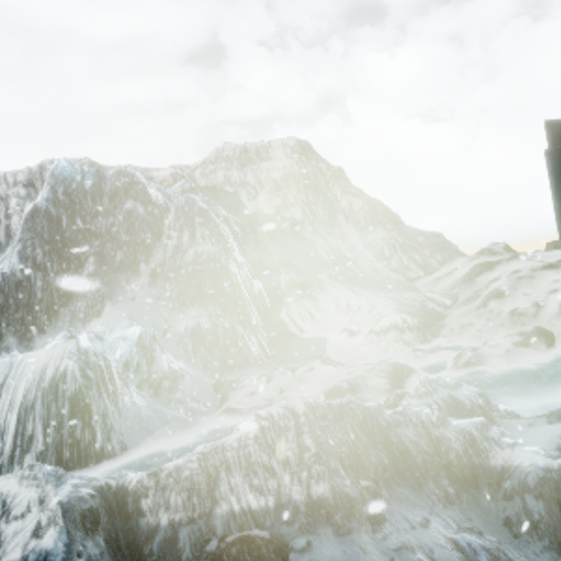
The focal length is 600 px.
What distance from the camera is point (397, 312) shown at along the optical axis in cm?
1174

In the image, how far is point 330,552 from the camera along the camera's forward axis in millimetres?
3446

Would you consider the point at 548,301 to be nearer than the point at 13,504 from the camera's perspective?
No

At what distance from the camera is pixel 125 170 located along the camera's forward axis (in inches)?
637

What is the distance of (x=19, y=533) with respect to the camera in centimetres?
367

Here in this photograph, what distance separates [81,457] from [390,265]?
1017 centimetres

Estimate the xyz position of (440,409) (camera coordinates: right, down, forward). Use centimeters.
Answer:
(148, 114, 542)

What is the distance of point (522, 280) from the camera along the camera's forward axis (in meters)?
11.4

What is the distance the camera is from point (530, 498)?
13.1ft

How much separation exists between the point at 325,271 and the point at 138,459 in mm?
8017

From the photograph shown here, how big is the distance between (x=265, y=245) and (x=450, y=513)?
12283mm

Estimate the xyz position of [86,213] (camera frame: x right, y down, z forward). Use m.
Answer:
(-4.52, -1.70, 14.88)

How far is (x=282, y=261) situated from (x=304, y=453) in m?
10.6

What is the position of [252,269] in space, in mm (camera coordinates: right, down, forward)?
(-577, -336, 14275)

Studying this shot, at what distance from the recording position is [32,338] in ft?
39.2

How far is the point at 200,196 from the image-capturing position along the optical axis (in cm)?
1664

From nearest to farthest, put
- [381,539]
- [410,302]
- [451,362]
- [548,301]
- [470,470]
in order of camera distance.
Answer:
[381,539] → [470,470] → [451,362] → [548,301] → [410,302]

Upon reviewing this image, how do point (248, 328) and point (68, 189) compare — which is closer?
point (248, 328)

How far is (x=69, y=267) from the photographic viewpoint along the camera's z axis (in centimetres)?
1349

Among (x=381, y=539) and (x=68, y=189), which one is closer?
(x=381, y=539)

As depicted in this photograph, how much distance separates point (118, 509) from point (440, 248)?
48.3 feet

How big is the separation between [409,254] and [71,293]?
28.1 ft

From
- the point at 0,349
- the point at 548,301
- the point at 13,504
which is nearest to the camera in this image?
the point at 13,504
